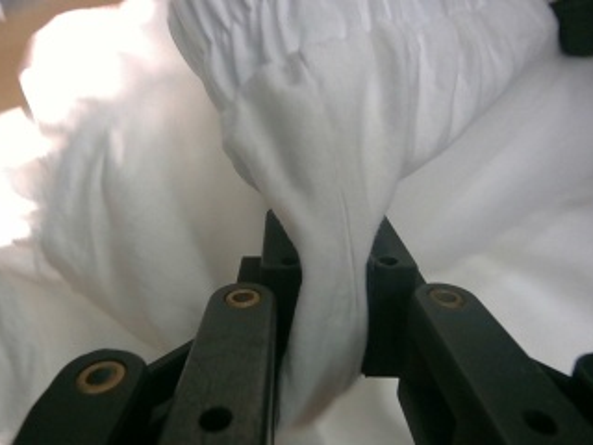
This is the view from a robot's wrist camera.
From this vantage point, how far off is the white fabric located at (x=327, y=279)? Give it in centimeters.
8.0 cm or so.

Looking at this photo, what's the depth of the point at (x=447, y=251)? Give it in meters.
Maybe 0.168 m.

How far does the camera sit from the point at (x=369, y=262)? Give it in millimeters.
It's about 82 mm away.

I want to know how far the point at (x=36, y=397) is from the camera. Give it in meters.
About 0.131 m.

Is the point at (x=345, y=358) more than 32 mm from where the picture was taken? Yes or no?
Yes

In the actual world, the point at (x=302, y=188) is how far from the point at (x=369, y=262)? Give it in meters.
I get 0.022 m.

